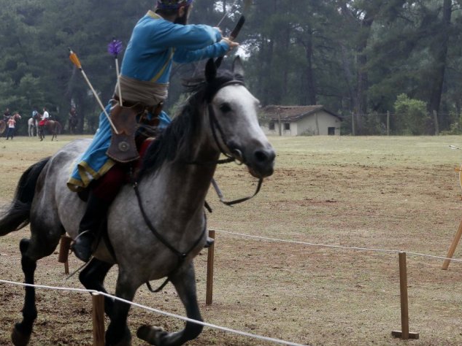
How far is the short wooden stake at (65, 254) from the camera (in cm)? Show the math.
Edges: (67, 235), (64, 273)
True size ≈ 34.5 cm
Size in pixels = sqrt((67 - 64)^2 + (273 - 235)^2) = 38 px
Focal length ≈ 810 px
Distance = focal length * true size / size in pixels = 810 * 34.5 / 38 = 735.4 cm
